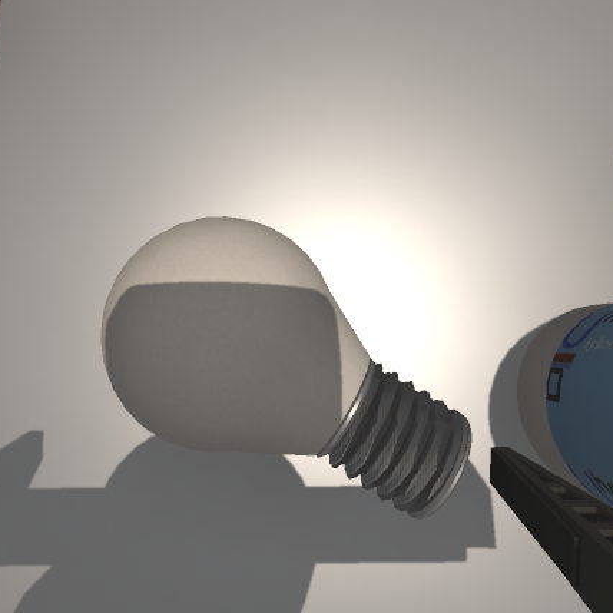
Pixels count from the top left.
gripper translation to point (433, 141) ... Right by 2.2 inches, then up by 3.1 inches, then forward by 2.0 inches.
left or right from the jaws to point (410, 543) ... Right.
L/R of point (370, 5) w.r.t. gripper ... Right.
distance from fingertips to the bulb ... 1.2 inches.
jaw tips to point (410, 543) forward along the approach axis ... 0.9 inches.
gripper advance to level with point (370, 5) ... 2.4 inches.
